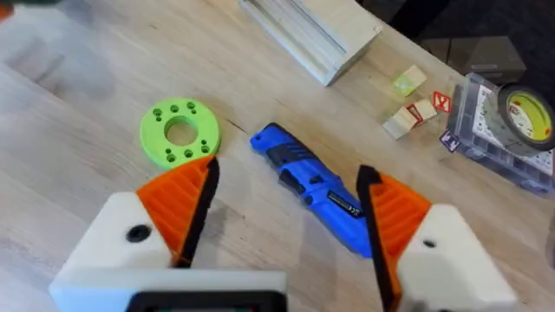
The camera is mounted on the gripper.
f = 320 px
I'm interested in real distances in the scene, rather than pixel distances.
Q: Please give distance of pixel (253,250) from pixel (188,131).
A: ~6.3 in
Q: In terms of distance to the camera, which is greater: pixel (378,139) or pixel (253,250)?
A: pixel (378,139)
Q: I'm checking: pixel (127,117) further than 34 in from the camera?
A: no
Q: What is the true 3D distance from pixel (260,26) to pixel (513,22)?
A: ~97.9 in
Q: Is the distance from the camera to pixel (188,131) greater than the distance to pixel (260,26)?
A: no
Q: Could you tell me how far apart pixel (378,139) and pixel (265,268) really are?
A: ~9.4 in
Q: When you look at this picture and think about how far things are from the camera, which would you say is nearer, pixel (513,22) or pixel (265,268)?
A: pixel (265,268)
